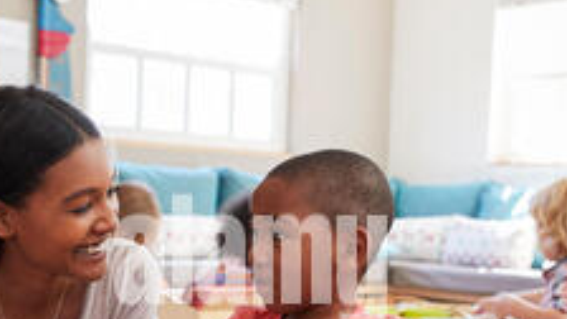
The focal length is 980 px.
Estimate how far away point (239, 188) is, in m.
6.395
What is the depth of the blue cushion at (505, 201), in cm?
639.8
